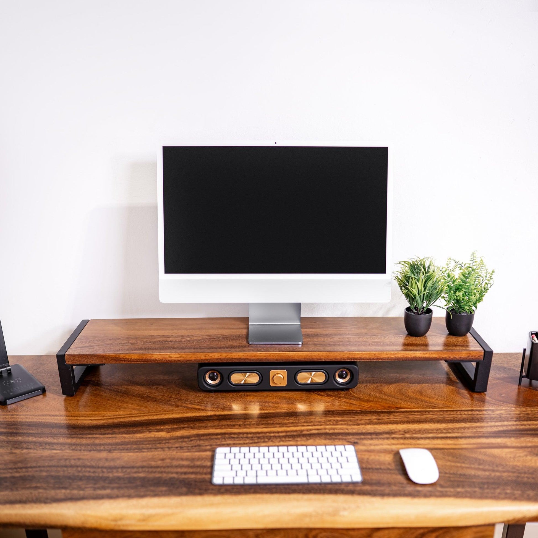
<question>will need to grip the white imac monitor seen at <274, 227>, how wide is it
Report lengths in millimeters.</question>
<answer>The width across the white imac monitor seen at <274, 227> works out to 534 millimeters.</answer>
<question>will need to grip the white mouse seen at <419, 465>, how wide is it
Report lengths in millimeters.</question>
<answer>The width across the white mouse seen at <419, 465> works out to 59 millimeters.</answer>
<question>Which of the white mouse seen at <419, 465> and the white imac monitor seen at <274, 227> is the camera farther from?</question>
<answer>Of the pair the white mouse seen at <419, 465> and the white imac monitor seen at <274, 227>, the one farther out is the white imac monitor.</answer>
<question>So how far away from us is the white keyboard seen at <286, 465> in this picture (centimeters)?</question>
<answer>The distance between the lens and the white keyboard seen at <286, 465> is 125.2 centimeters.</answer>
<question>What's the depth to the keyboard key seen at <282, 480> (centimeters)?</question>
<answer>The estimated depth of the keyboard key seen at <282, 480> from the camera is 122.1 centimeters.</answer>
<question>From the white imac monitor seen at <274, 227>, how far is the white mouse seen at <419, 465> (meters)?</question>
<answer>Straight-line distance, the white imac monitor seen at <274, 227> to the white mouse seen at <419, 465>: 0.607 meters.</answer>
